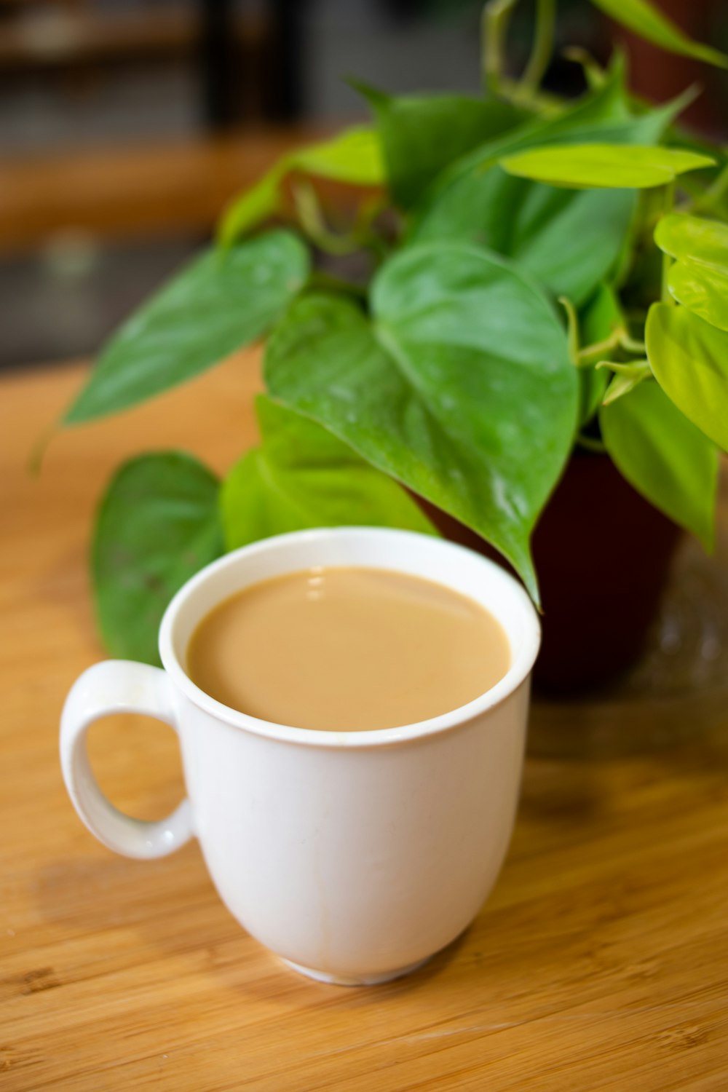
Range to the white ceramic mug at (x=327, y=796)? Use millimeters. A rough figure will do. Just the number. 374
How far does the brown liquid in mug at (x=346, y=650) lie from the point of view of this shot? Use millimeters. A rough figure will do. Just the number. 418
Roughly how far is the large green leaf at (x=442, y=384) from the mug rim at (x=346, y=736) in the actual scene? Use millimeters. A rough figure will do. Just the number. 120
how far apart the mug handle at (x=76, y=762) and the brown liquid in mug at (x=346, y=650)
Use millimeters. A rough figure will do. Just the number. 71
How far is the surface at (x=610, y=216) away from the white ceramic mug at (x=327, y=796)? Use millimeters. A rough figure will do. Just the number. 189
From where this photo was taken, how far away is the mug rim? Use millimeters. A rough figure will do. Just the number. 368
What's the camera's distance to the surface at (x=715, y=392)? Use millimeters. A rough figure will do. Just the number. 399
